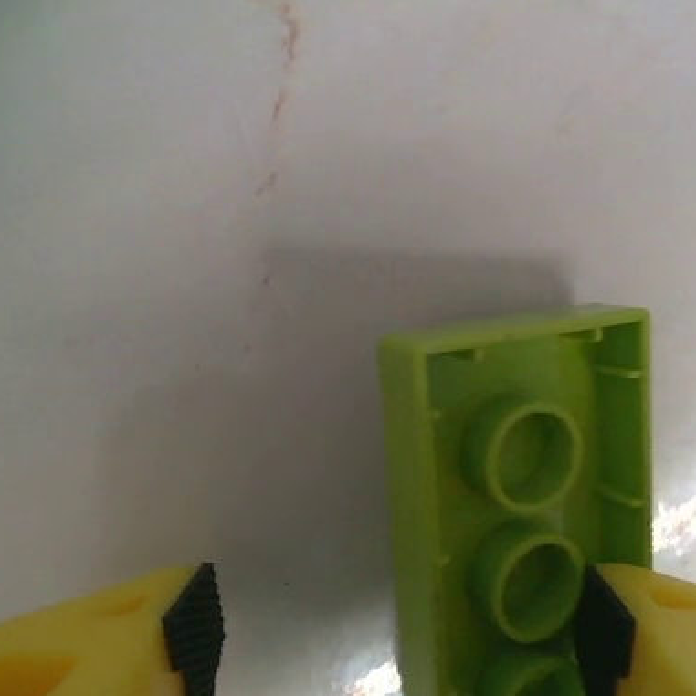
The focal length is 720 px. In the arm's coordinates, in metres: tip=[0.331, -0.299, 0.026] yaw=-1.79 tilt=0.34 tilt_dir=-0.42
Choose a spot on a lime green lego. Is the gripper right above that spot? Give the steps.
Lime green lego: at (519, 433)
Where the gripper would land: (396, 600)
Gap right in the picture ≈ 0.014 m
Gap up in the picture ≈ 0.024 m
Picture right, in the arm's axes = (cos(yaw), sin(yaw)) = (cos(-1.79), sin(-1.79)) = (-0.217, -0.976)
Picture up, in the arm's axes = (-sin(yaw), cos(yaw)) = (0.976, -0.217)
Move = gap right * picture right + gap up * picture up = 0.014 * (-0.217, -0.976) + 0.024 * (0.976, -0.217) = (0.020, -0.019) m
New position = tip + move = (0.331, -0.299) + (0.020, -0.019) = (0.351, -0.318) m
Distance to move = sqrt(0.020^2 + (-0.019)^2) = 0.028 m
Lined up (within 0.02 m)? 0.028 >= 0.02, so no
